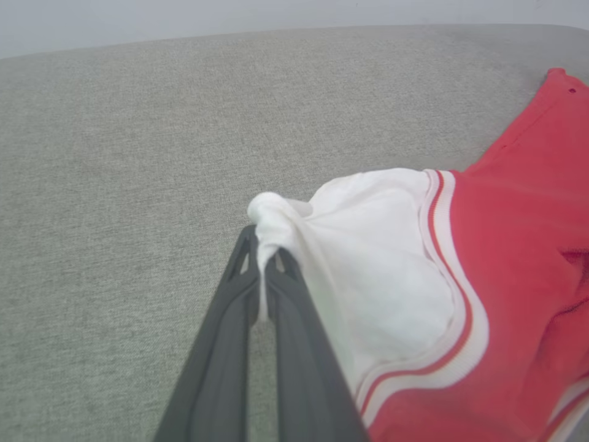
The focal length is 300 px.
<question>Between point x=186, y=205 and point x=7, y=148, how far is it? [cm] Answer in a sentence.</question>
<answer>The distance from point x=7, y=148 to point x=186, y=205 is 15.6 cm.</answer>
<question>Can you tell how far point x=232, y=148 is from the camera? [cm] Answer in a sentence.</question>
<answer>Relative to the camera, point x=232, y=148 sits at a depth of 21.5 cm.</answer>
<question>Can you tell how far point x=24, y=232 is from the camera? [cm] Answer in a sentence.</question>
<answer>In this image, the depth of point x=24, y=232 is roughly 16.5 cm.</answer>
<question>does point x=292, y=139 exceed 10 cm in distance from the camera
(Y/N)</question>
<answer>Y</answer>
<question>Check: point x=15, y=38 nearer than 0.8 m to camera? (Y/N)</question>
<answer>Y</answer>
